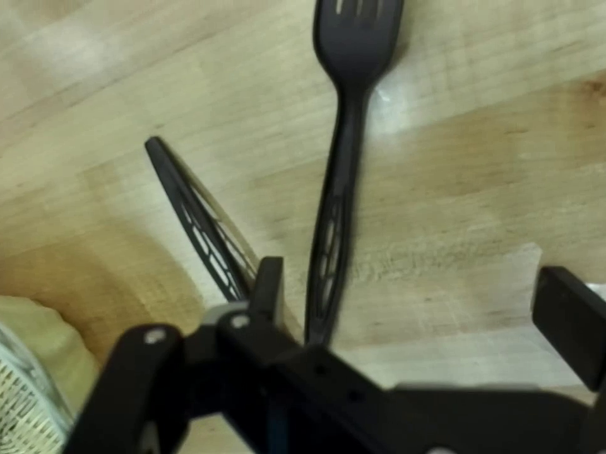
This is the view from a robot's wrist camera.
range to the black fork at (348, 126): 15.1 centimeters
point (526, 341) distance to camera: 16.3 centimeters
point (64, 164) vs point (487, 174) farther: Point (64, 164)
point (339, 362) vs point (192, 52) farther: Point (192, 52)
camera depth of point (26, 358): 18.9 centimeters
